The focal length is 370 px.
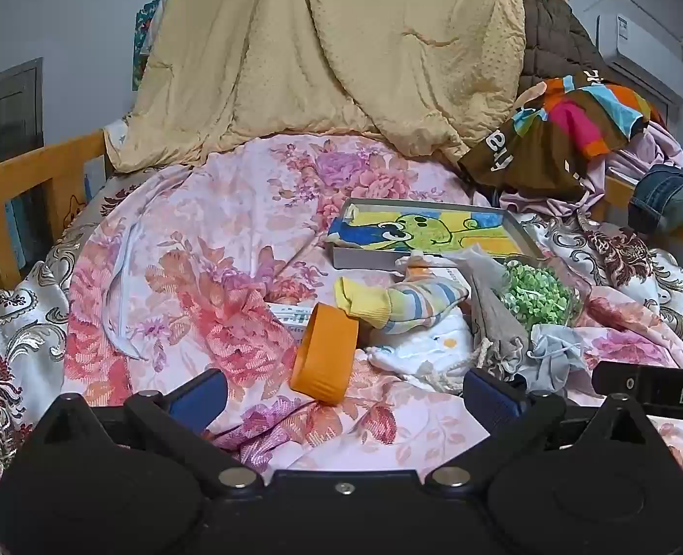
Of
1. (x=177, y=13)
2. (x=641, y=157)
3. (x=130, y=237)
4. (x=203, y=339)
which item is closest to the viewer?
(x=203, y=339)

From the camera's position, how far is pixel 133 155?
68.8cm

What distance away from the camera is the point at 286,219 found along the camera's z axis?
66.6 cm

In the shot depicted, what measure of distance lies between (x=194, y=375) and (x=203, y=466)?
0.23 meters

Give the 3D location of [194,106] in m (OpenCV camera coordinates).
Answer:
(-0.422, -0.492, 0.910)

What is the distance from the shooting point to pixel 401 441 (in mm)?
233

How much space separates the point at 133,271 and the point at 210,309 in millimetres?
98

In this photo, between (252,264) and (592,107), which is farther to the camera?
(592,107)

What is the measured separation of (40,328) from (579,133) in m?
0.97

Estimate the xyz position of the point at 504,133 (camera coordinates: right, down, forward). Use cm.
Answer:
(41.2, -36.8, 81.1)

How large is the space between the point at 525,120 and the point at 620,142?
0.26 m

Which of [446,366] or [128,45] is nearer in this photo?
[446,366]

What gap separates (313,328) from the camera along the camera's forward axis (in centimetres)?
30.1

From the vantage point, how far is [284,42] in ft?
3.03

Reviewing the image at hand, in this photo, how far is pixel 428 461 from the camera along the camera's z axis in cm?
21.8

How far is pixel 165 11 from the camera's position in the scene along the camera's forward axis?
91.1 cm

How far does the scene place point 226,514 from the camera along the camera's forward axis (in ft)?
0.16

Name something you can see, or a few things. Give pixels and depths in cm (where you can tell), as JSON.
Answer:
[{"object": "white cloth", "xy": [429, 346], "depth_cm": 34.9}, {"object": "tray", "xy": [519, 231], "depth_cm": 66.5}, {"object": "striped sock", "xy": [405, 302], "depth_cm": 32.9}, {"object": "tan quilt", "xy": [322, 46], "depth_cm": 95.8}, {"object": "orange band", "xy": [324, 356]}]
